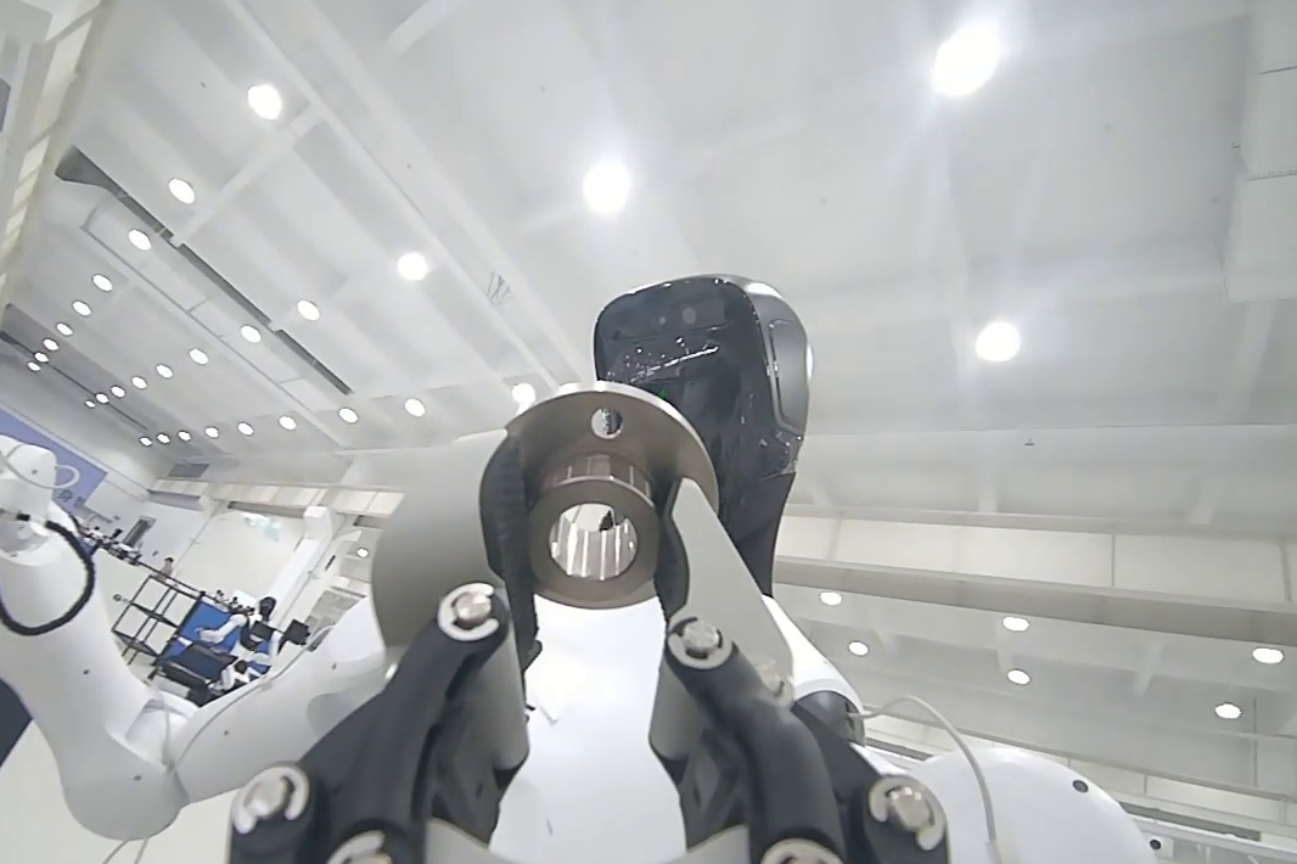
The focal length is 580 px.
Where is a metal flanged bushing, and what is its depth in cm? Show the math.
Pixel: (607, 450)
Edge pixels: (599, 382), (636, 602)
Size in the image = √((636 - 599)² + (602 - 382)²) = 223 px
Actual size ≈ 5.1 cm
Distance from the camera = focal length × actual size / size in the image = 580 × 5.1 / 223 = 13.3 cm
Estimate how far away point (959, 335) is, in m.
4.704
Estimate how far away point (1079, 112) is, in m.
3.338
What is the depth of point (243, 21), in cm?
424.7
